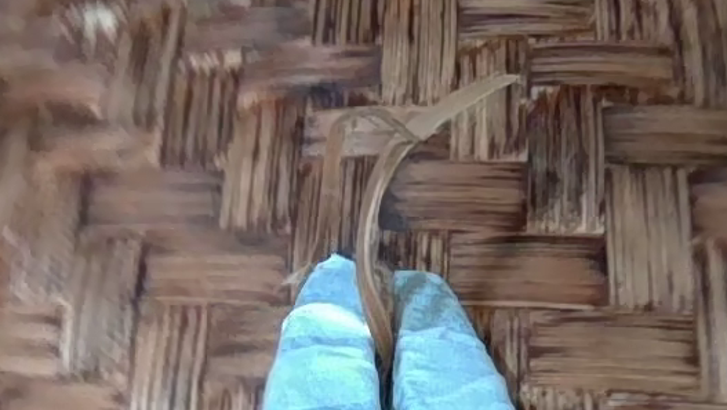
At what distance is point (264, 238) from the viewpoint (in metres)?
0.17

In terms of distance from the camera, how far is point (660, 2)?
190 millimetres

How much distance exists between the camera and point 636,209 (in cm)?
17.2

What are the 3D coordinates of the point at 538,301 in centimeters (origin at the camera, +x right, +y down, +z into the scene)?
(3.2, 1.8, 16.6)

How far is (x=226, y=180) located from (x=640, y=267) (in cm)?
8.0

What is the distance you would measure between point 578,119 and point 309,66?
2.15 inches

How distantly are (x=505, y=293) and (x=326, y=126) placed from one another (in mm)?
49

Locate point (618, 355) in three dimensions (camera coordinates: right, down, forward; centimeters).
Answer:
(4.5, 2.7, 16.0)

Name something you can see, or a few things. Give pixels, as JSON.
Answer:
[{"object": "thin bamboo loop handle", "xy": [367, 225]}]

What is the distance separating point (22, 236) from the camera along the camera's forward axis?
0.18 metres

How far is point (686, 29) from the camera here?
18.7 cm

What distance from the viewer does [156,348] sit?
0.17m

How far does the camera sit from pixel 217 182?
180 millimetres

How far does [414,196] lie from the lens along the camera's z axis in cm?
17.5
